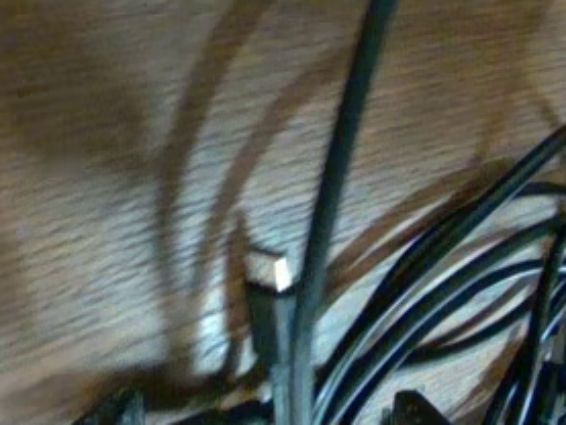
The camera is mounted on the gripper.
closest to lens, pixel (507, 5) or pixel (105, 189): pixel (105, 189)
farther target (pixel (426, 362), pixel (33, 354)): pixel (426, 362)
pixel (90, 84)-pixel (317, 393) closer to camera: pixel (90, 84)
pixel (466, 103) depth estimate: 13.3 cm
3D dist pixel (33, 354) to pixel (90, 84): 4.5 cm
